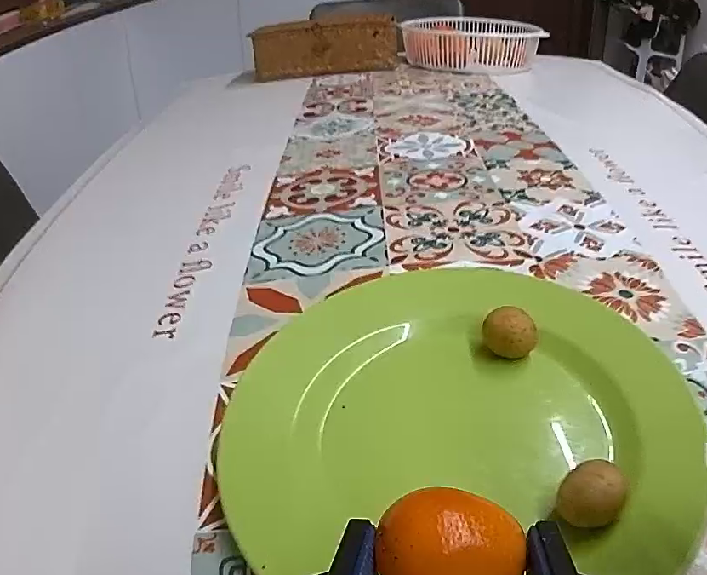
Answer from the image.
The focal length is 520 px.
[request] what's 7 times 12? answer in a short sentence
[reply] 7 times 12 is 84.
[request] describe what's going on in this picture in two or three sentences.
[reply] a gripper is holding an orange fruit over a green plate that has two small round tan items on it. the plate sits on a long white table with a colorful tile-patterned strip down the middle. at the far end there's a brown woven-looking box and a white plastic basket with some reddish things in it.
[request] How far does the camera sit from the wicker box at (x=322, y=47)?
[reply] 852 mm
[request] What's the camera depth reading for pixel (x=645, y=549)?
[reply] 151 mm
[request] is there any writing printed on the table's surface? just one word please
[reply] yes
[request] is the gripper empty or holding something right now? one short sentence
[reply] it's holding an orange fruit between its fingers.
[request] What's farther from the viewpoint: pixel (x=181, y=250) or the green plate at (x=373, y=420)?
[reply] pixel (x=181, y=250)
